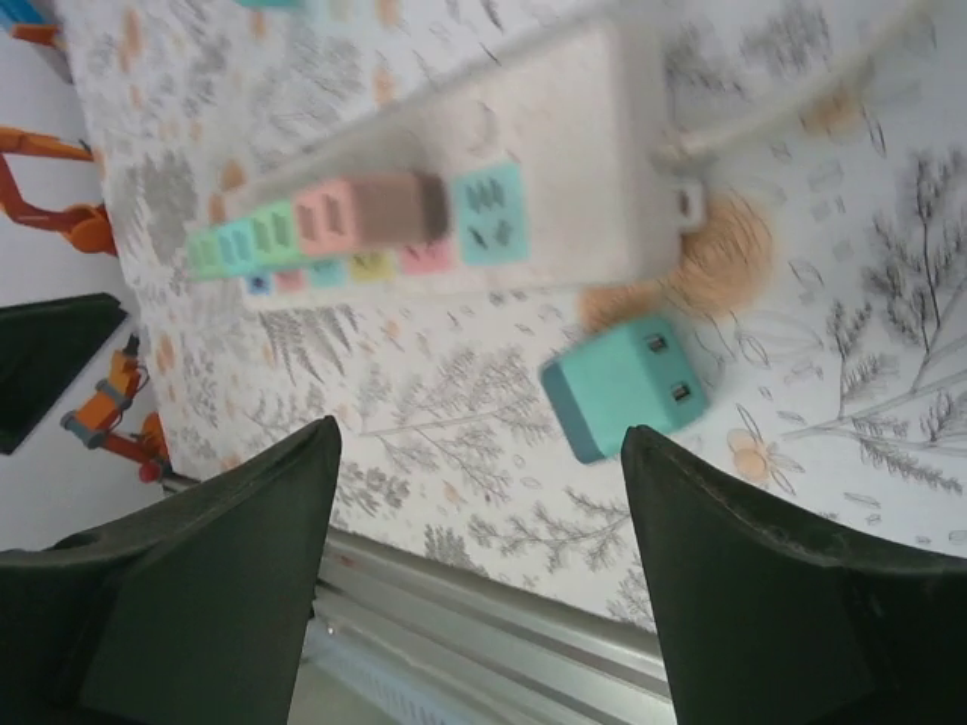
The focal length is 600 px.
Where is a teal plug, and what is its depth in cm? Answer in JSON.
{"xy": [629, 378], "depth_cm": 19.5}
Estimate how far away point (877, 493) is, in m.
0.173
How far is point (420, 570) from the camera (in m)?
0.367
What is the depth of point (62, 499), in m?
0.714
